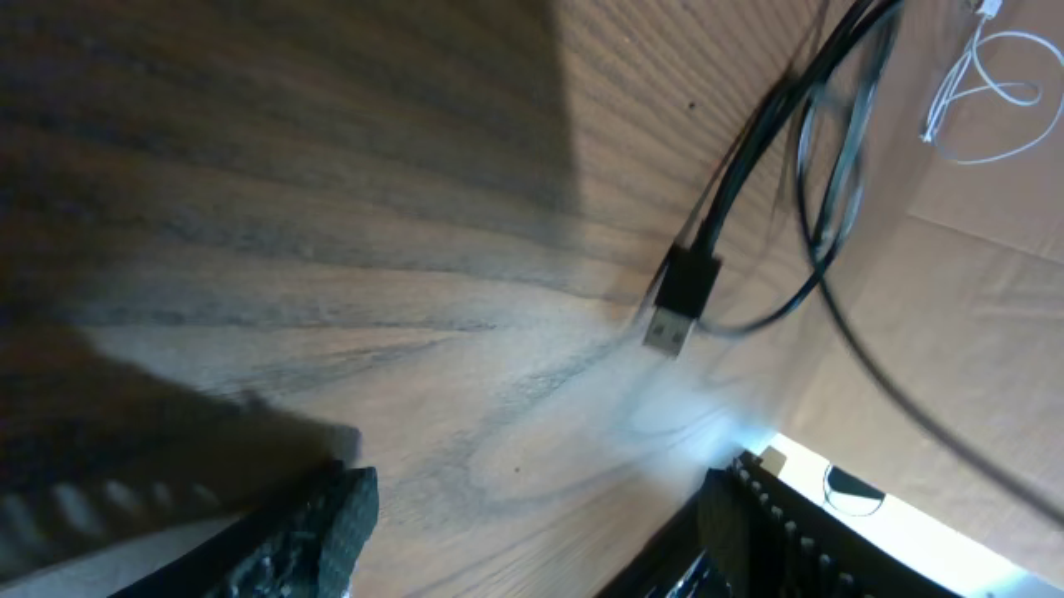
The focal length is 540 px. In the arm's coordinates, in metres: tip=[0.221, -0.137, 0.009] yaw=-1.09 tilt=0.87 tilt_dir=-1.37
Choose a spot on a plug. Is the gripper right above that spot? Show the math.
Plug: at (692, 268)
Spot straight below the gripper: (430, 411)
Error right in the image ≈ 0.100 m
Error up in the image ≈ -0.014 m, ignoring height (the point only appears above the landing spot because of the viewpoint)
Image right, in the arm's axes = (cos(yaw), sin(yaw)) = (cos(-1.09), sin(-1.09)) = (0.462, -0.887)
Image up, in the arm's axes = (-sin(yaw), cos(yaw)) = (0.887, 0.462)
Move = error right × image right + error up × image up = 0.100 × (0.462, -0.887) + (-0.014) × (0.887, 0.462) = (0.034, -0.095) m
New position = tip + move = (0.221, -0.137) + (0.034, -0.095) = (0.255, -0.232) m
Distance to move = √(0.034² + (-0.095)²) = 0.101 m
Lined up (within 0.02 m)? 0.101 ≥ 0.02, so no
